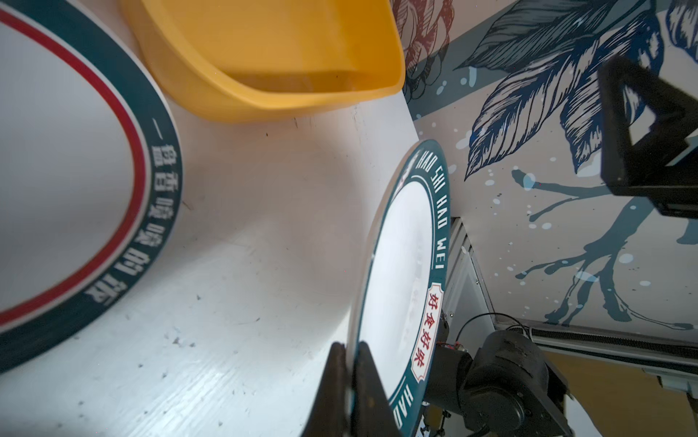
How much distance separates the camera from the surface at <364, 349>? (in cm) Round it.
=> about 9 cm
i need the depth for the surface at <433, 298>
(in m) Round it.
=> about 0.22 m
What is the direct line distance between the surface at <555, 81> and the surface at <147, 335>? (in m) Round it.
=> about 0.52 m
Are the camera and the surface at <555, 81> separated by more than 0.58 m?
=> no
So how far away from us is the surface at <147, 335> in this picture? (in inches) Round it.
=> about 6 in
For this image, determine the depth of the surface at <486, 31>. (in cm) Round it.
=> about 37 cm
